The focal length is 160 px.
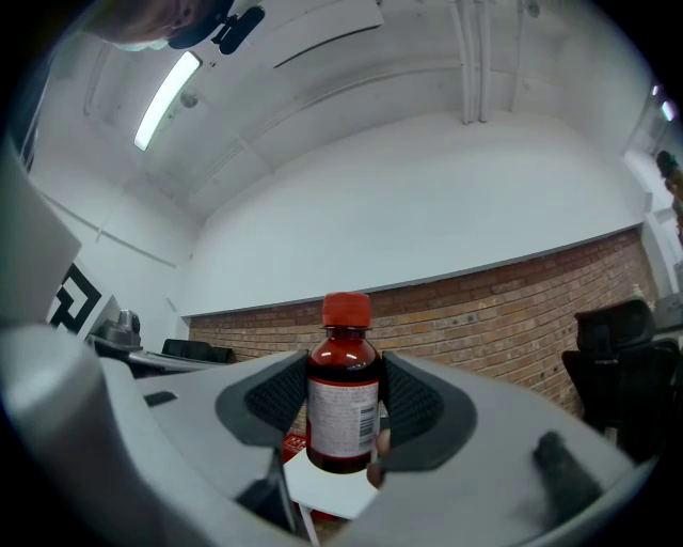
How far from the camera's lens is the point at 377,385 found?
92 mm

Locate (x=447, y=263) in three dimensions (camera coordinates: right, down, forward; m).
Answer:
(0.497, -0.050, 0.705)

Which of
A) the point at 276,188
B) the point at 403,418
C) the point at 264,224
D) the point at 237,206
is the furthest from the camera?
the point at 237,206

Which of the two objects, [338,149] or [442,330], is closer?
[442,330]

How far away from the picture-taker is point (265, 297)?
3.493ft

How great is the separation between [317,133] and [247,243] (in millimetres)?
1409

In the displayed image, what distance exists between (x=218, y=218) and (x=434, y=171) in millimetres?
2769

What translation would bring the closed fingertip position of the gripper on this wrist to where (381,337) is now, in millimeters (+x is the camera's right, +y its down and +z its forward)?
(206, 292, 729)

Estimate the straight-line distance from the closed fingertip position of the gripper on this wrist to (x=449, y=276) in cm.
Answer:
81.4

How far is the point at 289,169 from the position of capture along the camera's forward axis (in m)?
1.618

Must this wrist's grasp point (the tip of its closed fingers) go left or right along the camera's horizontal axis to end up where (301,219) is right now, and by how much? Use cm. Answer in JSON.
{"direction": "left", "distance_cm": 33.1}

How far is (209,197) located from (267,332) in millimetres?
2428

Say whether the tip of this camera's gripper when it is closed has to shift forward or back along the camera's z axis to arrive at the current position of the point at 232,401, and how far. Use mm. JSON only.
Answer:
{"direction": "back", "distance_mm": 64}

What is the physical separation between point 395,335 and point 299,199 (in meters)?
1.290

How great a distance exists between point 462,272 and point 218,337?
2.127m

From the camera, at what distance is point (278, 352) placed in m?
1.046

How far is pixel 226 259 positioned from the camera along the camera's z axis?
146.9cm

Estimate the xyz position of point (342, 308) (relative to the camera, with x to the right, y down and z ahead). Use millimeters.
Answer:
(-2, 22, 102)

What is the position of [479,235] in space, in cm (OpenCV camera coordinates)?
(69.5, -19.7, 68.0)

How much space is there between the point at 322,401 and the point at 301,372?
2.3 cm

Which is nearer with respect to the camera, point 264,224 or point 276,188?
point 264,224

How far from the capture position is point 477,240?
2.220 ft

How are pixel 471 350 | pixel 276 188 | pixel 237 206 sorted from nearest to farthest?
1. pixel 471 350
2. pixel 276 188
3. pixel 237 206

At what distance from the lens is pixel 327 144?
1533mm

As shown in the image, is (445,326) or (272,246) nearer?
(445,326)

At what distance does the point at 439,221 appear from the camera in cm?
78.9

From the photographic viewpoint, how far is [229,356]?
1.198m
